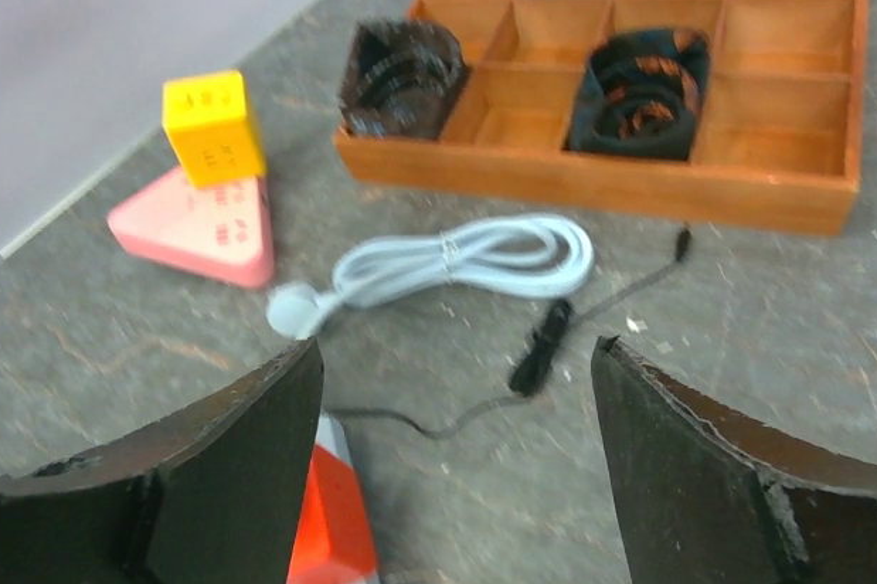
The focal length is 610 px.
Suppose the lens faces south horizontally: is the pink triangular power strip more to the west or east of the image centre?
East
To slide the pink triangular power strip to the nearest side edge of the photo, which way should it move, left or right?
Left
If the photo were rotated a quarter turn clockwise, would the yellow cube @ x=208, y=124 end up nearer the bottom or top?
Top
